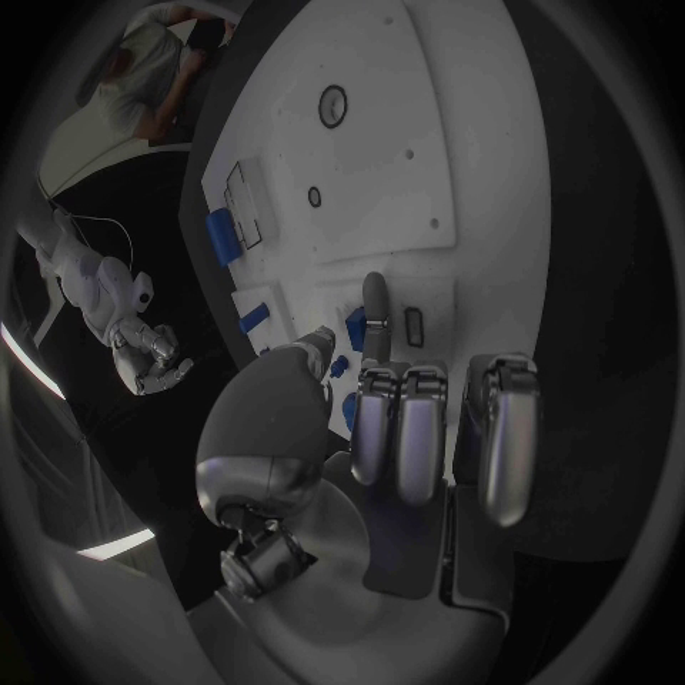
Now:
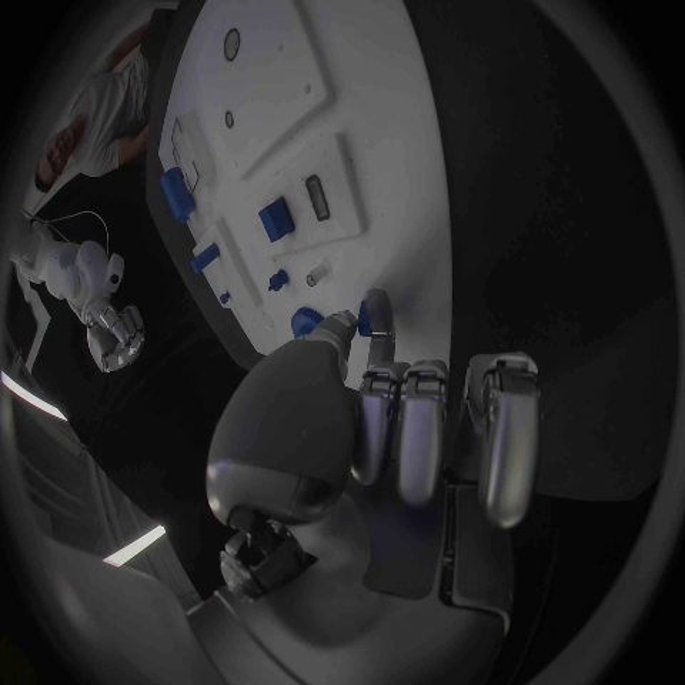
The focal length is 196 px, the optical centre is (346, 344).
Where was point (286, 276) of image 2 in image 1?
[347, 362]
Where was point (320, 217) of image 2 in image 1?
[411, 343]
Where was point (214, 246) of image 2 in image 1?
[264, 306]
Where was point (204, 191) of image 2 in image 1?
[258, 247]
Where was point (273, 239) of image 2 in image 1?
[357, 349]
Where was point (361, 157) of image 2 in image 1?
[465, 308]
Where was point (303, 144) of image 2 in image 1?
[405, 267]
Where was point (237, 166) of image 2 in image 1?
[316, 250]
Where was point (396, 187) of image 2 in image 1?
[488, 343]
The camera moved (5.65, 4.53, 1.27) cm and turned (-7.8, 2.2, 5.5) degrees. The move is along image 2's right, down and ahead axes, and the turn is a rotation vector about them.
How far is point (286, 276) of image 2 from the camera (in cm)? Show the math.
Match in image 1: (347, 362)
Lens distortion: too large to triangulate
Estimated depth: about 19.4 cm
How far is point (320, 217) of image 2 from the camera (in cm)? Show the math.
Match in image 1: (411, 343)
Lens distortion: too large to triangulate
Estimated depth: about 11.9 cm
